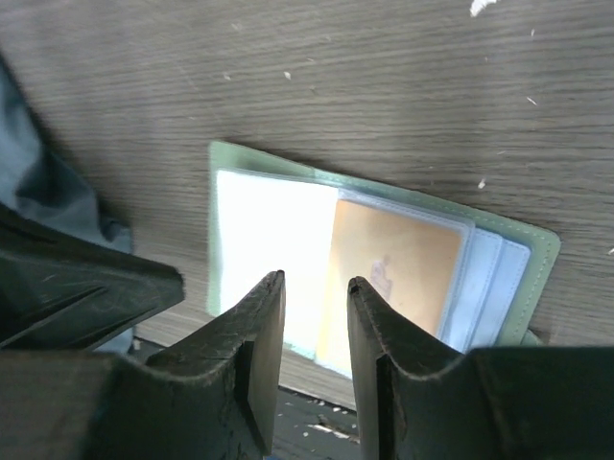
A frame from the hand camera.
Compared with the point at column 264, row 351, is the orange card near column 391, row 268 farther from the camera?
yep
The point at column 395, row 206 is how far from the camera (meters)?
~0.169 m
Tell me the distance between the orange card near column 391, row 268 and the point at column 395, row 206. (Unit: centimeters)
~2.6 cm
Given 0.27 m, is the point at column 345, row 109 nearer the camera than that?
yep
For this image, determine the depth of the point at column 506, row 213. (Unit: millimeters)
~153 mm
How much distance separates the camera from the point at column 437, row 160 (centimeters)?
~16.0 cm
